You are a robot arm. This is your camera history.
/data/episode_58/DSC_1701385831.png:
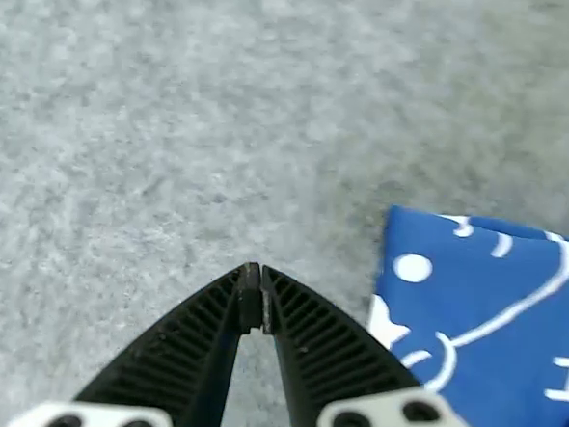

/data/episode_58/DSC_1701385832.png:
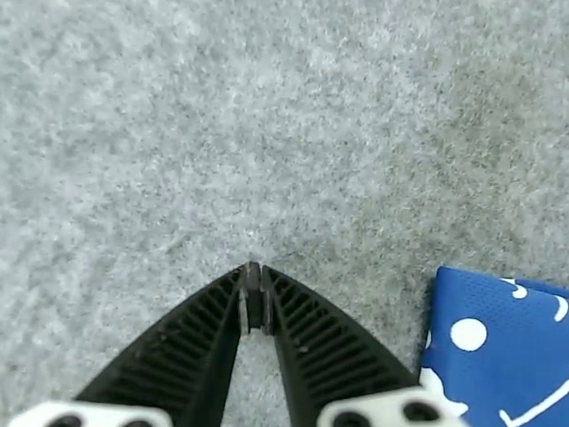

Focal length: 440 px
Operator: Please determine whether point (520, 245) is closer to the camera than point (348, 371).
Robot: No
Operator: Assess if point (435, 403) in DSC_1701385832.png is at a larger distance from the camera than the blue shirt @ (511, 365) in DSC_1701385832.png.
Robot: No
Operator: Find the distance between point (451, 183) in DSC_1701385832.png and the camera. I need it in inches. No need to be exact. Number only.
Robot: 6
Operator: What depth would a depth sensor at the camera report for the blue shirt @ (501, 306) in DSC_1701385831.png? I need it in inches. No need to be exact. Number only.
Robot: 6
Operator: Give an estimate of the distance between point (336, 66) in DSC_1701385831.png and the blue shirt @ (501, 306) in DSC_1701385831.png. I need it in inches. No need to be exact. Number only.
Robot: 4
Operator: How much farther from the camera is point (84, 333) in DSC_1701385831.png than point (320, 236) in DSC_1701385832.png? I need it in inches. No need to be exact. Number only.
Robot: 1
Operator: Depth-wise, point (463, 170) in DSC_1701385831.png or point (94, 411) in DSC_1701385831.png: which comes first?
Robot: point (94, 411) in DSC_1701385831.png
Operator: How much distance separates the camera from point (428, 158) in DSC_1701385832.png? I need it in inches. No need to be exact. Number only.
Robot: 6
